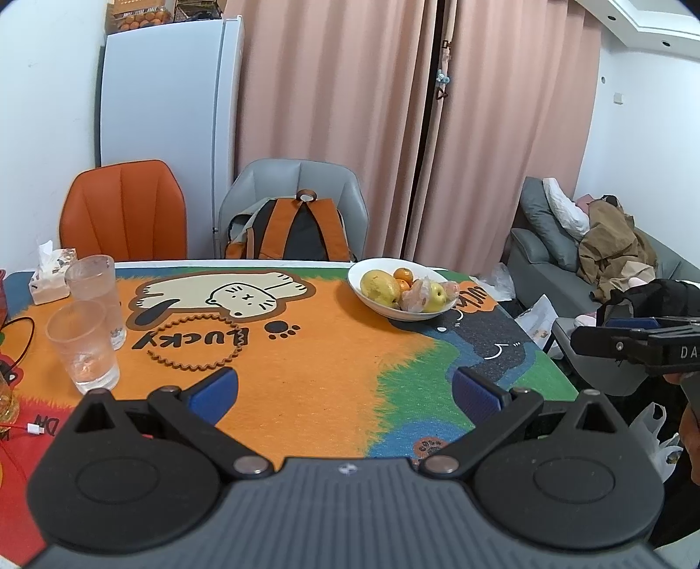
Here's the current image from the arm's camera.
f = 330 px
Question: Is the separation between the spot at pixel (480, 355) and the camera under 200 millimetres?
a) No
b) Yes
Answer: a

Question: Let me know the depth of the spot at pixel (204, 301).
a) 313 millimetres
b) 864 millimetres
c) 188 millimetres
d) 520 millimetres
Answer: d

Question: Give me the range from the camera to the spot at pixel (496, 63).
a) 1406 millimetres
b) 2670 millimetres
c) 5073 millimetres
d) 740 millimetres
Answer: a

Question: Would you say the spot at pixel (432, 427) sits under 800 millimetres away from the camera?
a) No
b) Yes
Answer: b

